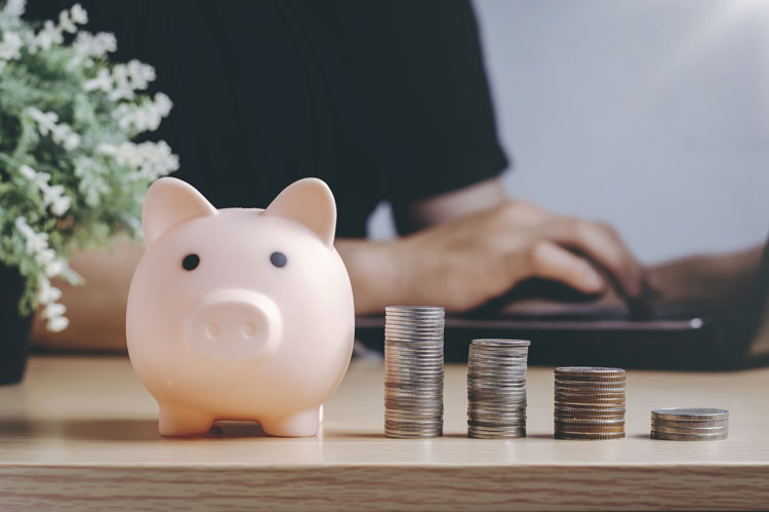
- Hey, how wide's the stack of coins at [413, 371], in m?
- Around 0.020 m, I'd say.
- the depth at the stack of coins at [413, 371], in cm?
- Maybe 48.3 cm.
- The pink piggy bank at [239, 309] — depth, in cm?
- 45.9 cm or so.
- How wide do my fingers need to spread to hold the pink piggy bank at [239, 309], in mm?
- The pink piggy bank at [239, 309]: about 76 mm.
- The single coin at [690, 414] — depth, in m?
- Close to 0.494 m.
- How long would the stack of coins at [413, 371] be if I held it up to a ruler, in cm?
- It measures roughly 4.5 cm.
